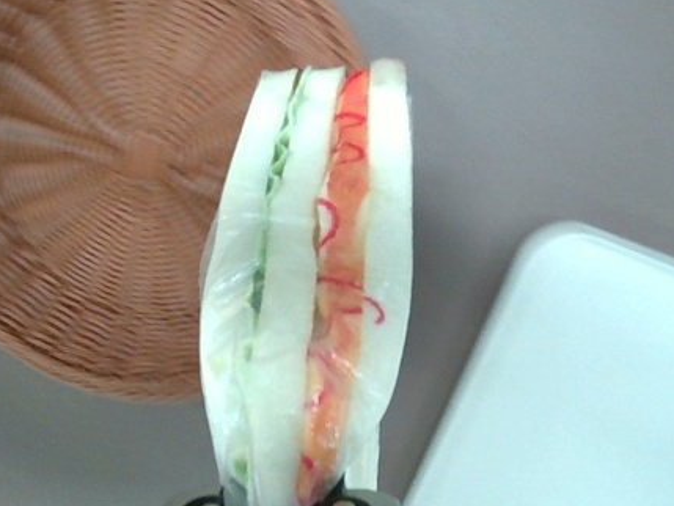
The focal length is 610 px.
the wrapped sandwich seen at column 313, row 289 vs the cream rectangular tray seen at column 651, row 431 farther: cream rectangular tray
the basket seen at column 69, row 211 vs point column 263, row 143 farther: basket seen at column 69, row 211
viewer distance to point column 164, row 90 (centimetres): 37.8
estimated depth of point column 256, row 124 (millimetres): 160
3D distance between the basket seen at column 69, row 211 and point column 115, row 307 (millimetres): 70
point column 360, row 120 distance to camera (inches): 6.1
